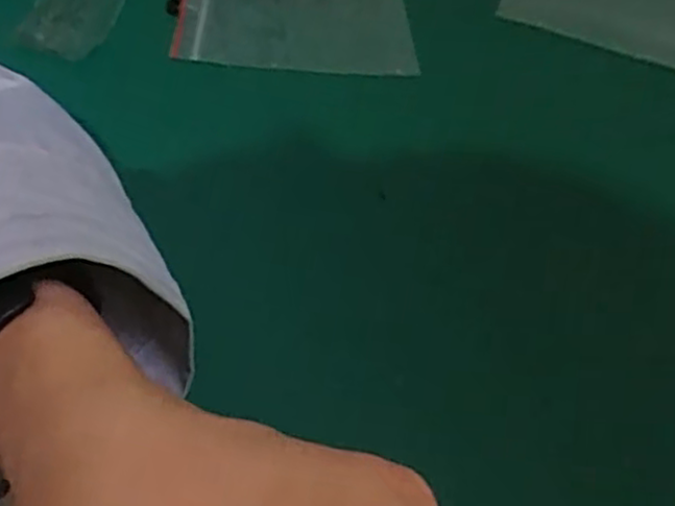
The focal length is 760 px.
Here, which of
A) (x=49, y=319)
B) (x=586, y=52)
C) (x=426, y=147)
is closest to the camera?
(x=49, y=319)

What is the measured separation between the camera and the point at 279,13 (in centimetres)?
36.7

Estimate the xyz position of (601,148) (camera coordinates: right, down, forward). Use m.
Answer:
(0.117, -0.048, 0.361)

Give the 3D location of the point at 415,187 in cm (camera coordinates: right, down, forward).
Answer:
(3.4, -3.0, 35.3)

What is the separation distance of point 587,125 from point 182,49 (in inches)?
7.44

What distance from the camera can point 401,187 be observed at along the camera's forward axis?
35.4 cm

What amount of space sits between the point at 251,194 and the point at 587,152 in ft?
0.507

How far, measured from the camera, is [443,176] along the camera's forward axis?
1.151 ft

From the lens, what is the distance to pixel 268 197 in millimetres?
368

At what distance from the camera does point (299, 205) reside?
0.367 metres

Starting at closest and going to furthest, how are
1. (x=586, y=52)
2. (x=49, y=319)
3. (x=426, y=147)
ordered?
(x=49, y=319) < (x=426, y=147) < (x=586, y=52)

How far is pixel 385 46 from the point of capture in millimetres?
366

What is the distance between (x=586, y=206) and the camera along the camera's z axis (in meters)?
0.361

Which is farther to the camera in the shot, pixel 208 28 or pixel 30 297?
pixel 208 28

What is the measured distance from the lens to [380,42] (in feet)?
1.203

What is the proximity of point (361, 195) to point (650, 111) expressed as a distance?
138 mm

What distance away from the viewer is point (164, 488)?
13.5 cm

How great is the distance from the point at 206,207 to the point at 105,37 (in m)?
0.094

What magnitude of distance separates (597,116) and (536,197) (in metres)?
0.049

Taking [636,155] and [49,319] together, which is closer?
[49,319]

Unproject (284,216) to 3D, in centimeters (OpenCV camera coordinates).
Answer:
(-2.7, -1.8, 37.3)

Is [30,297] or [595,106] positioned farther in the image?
[595,106]

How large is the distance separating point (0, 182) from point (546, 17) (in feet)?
1.032
